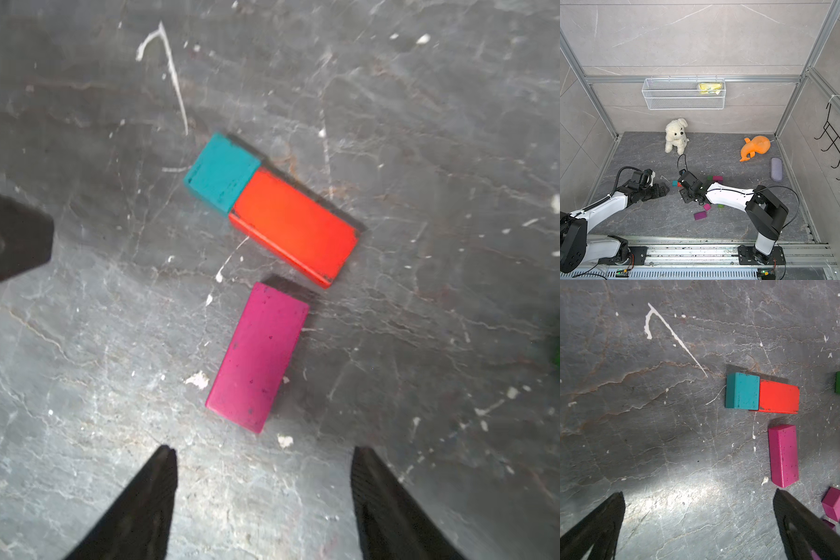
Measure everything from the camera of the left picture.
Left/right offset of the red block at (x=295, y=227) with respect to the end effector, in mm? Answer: Right 12 millimetres
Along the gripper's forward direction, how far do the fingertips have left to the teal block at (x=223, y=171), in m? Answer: Approx. 0.10 metres
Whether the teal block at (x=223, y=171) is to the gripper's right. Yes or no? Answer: No
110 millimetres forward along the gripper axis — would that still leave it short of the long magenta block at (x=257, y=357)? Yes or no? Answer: No
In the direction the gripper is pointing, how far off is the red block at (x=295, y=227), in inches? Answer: Approx. 3 inches
